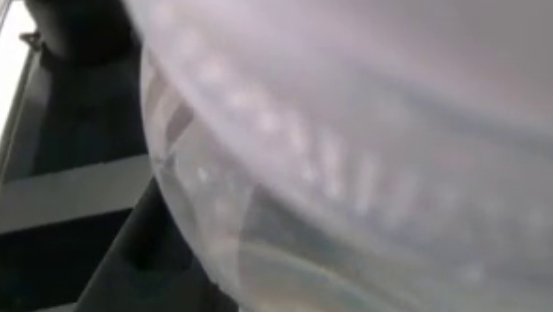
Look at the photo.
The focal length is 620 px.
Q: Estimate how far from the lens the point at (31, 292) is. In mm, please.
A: 517 mm
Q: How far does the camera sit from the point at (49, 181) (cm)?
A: 54.6 cm
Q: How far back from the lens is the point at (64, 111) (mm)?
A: 598 mm
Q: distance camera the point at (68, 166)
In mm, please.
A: 552 mm
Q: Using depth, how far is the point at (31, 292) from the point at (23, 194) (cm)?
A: 8.3 cm
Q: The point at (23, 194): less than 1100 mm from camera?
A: Yes
